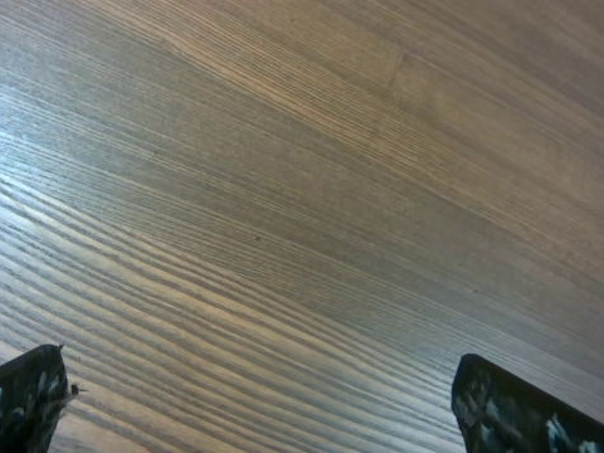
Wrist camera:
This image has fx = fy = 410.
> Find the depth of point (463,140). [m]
about 0.340 metres
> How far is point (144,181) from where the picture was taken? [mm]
about 244 millimetres
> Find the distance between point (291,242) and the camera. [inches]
about 10.7 inches
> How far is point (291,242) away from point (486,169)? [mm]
about 180 millimetres
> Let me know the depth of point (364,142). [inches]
about 12.0 inches
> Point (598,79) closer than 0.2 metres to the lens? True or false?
false
